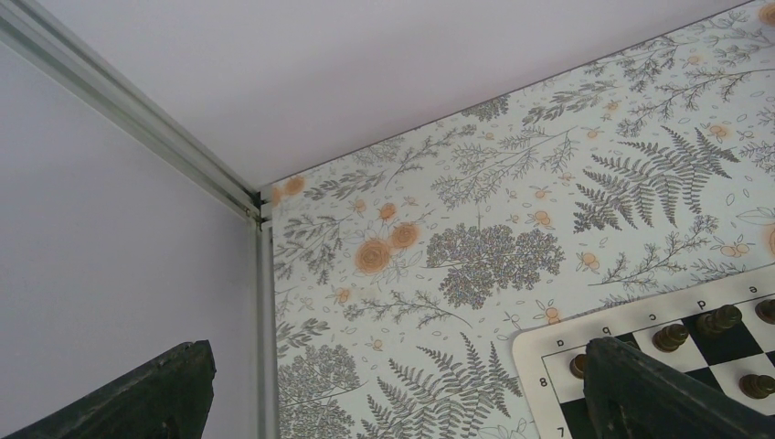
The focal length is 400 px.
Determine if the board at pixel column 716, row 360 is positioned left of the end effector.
No

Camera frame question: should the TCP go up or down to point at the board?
down

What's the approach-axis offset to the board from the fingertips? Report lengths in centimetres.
15.1

